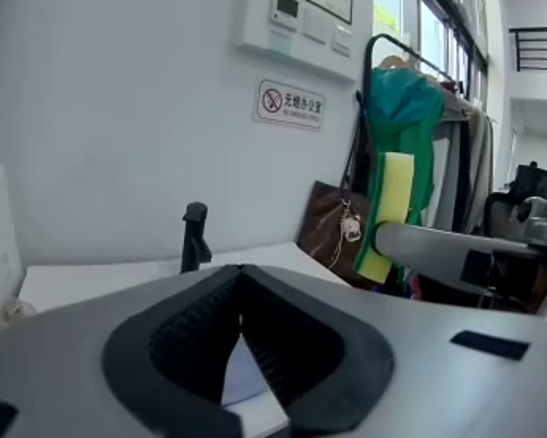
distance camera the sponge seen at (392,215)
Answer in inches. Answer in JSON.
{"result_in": 6.4}

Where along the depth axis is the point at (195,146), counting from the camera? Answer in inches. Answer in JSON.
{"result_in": 20.3}

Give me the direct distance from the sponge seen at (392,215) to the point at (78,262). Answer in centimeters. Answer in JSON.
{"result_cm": 60.7}

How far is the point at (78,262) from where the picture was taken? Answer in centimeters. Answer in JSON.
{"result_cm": 45.6}

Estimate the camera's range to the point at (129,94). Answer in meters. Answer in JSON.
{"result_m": 0.384}

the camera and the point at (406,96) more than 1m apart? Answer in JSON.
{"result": false}

